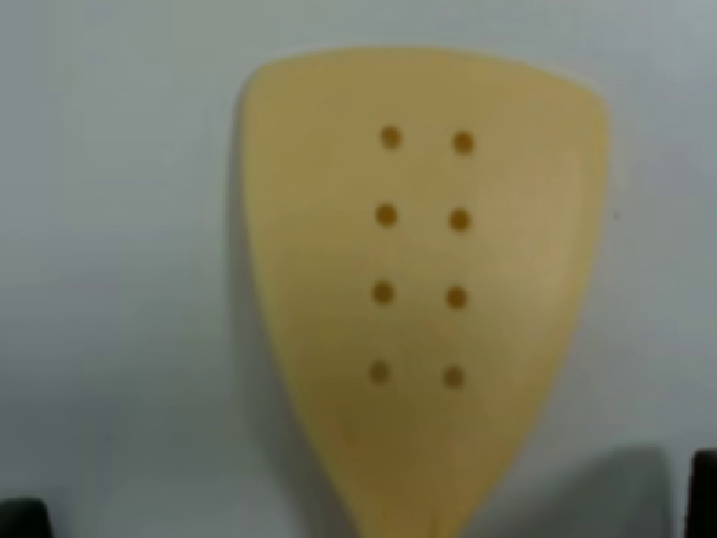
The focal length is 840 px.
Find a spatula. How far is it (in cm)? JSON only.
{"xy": [423, 184], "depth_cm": 10.4}
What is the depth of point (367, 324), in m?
0.105
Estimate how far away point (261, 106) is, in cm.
10.6
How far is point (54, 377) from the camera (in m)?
0.119
